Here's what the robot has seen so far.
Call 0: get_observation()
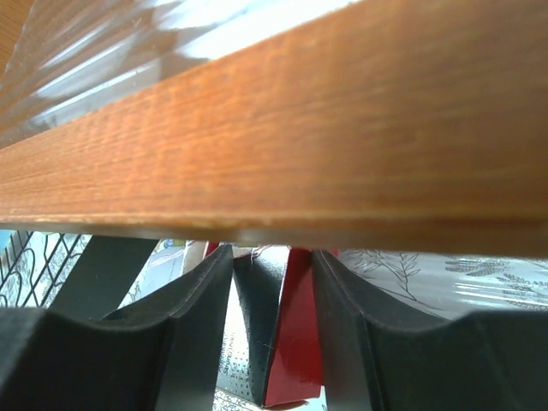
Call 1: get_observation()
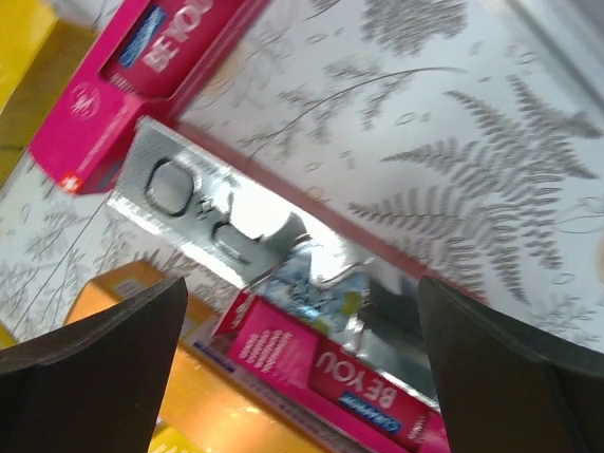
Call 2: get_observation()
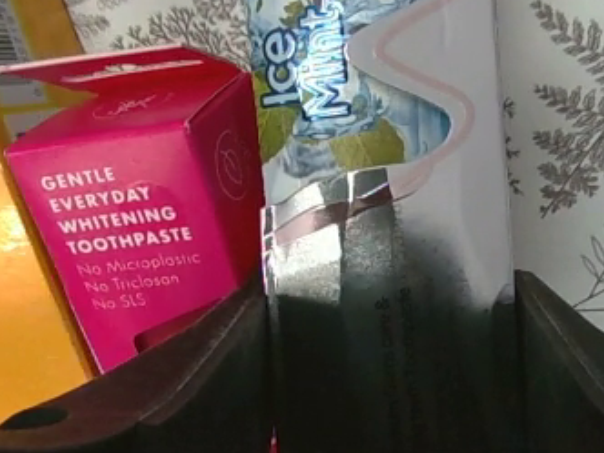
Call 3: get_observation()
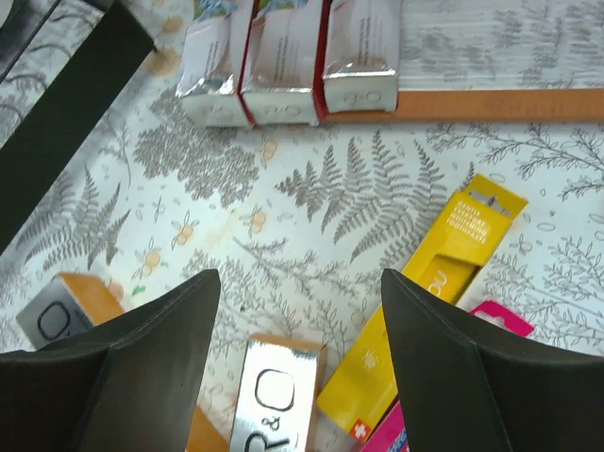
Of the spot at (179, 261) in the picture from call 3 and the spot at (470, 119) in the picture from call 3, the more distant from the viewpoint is the spot at (179, 261) in the picture from call 3.
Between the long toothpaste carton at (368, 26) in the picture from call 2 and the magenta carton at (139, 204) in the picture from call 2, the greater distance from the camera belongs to the magenta carton.
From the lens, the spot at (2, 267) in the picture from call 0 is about 45.8 centimetres away.
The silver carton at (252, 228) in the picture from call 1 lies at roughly 18.5 centimetres from the camera.
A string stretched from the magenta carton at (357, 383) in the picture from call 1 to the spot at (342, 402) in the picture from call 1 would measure 1.2 centimetres.
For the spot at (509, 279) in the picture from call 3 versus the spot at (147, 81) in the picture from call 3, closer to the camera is the spot at (509, 279) in the picture from call 3.
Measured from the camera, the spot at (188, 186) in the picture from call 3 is 30.7 centimetres away.
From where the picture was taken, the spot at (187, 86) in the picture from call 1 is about 21.1 centimetres away.
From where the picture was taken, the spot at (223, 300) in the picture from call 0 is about 12.4 centimetres away.
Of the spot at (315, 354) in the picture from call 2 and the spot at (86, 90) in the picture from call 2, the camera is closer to the spot at (315, 354) in the picture from call 2.
